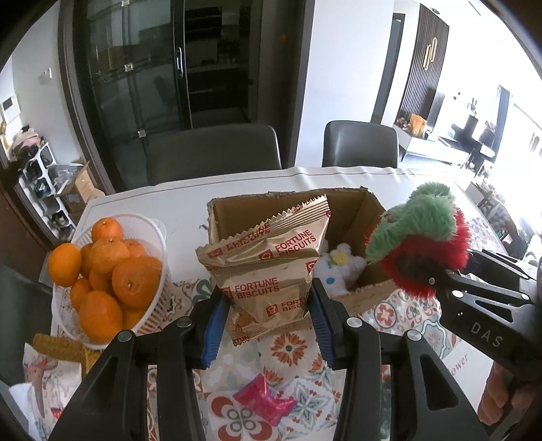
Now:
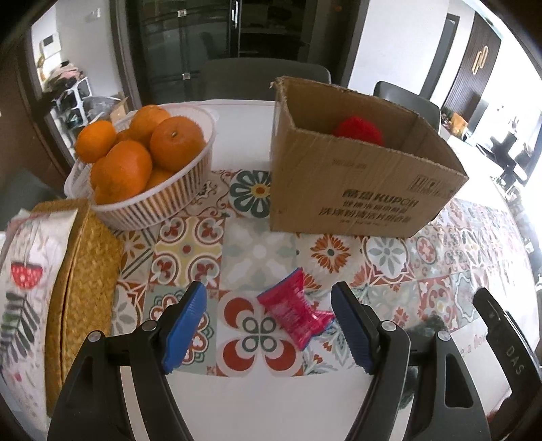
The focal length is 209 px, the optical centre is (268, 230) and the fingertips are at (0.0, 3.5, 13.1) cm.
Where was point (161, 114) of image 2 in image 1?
[115, 249]
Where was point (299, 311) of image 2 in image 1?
[266, 406]
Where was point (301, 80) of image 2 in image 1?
[233, 198]
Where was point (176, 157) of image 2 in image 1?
[138, 302]
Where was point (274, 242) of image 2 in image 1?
[238, 348]
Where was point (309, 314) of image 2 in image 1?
[274, 407]
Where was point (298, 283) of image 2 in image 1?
[261, 386]
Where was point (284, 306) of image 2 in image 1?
[254, 402]
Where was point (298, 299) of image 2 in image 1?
[263, 398]
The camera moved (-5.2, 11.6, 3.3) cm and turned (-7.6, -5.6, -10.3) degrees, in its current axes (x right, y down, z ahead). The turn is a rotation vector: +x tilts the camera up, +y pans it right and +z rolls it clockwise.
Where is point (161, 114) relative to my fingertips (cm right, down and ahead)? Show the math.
In image 1: (115, 249)
Lens distortion: too large to triangulate
Depth by eye ≈ 22.7 cm
Right of the camera ≈ -14.7 cm
Down from the camera ≈ -15.9 cm
From the fingertips = (right, down, depth) - fingertips = (-14.7, -15.9, 22.7) - (0.0, 3.5, 13.1) = (-14.7, -19.4, 9.6) cm
Would the fingertips close on that exact spot? no
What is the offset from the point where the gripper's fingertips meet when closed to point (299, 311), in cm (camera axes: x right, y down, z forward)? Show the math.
In image 1: (266, 406)
Lens distortion: too large to triangulate
Depth by eye ≈ 19.3 cm
Right of the camera ≈ 3.1 cm
Down from the camera ≈ 8.0 cm
From the fingertips = (right, down, depth) - fingertips = (3.1, 8.0, 19.3) - (0.0, 3.5, 13.1) = (3.1, 4.5, 6.2) cm
Would the fingertips close on that exact spot? no
